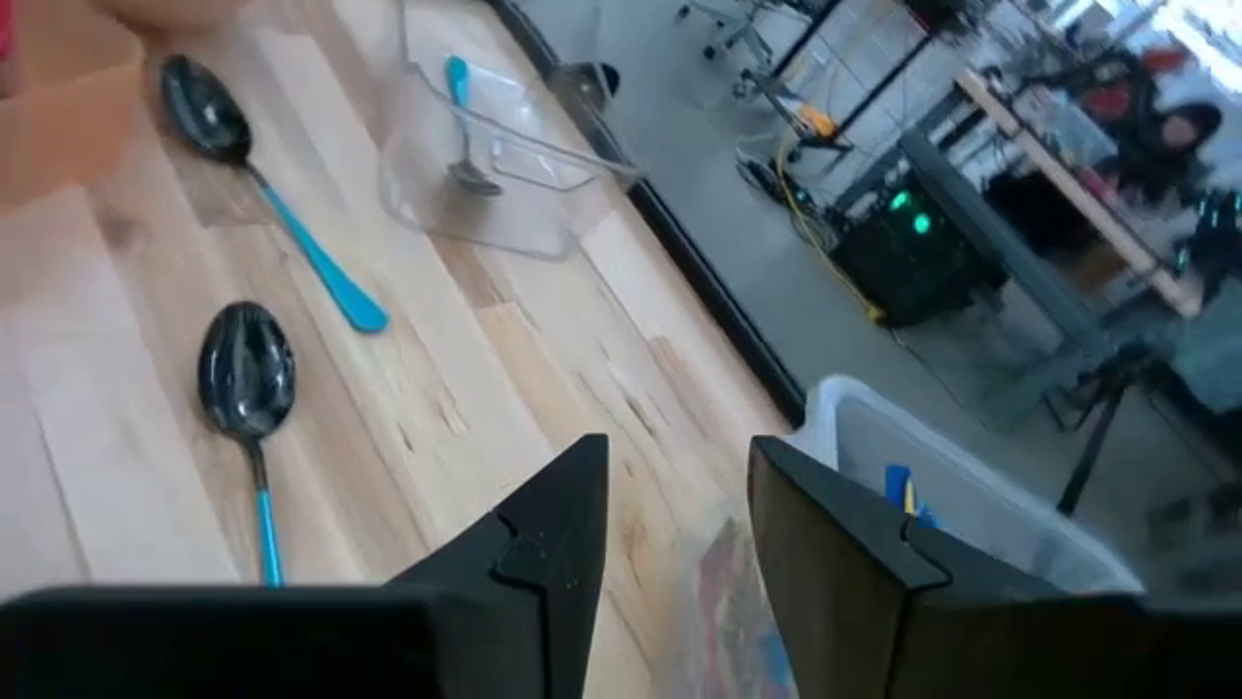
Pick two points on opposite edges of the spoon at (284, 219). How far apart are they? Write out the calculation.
True size ~ 19.8 cm
Edges: (165, 60), (369, 332)
Size in the image = sqrt((369 - 165)**2 + (332 - 60)**2) = 340 px
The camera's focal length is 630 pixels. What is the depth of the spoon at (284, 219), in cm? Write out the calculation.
Distance = focal length * true size / size in the image = 630 * 19.8 / 340 = 36.7 cm
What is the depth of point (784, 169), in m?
3.20
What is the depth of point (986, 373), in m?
3.12
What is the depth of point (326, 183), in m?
0.42
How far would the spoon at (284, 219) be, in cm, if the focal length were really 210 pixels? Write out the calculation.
Distance = focal length * true size / size in the image = 210 * 19.8 / 340 = 12.2 cm
